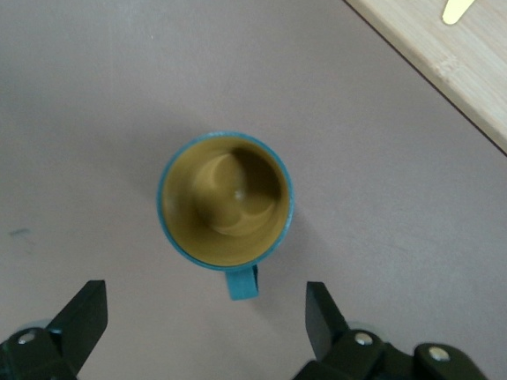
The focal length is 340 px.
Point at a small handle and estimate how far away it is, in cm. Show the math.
Location: (241, 280)
Edge pixels: (228, 286), (256, 281)
Apparent size = √((256 − 228)² + (286 − 281)²) = 28 px
Actual size ≈ 1.8 cm
Distance = focal length × actual size ÷ apparent size = 340 × 1.8 ÷ 28 = 21.9 cm
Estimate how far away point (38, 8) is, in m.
0.323
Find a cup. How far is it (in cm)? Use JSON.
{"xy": [226, 197], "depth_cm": 29.9}
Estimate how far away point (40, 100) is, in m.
0.319
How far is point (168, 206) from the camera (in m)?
0.219
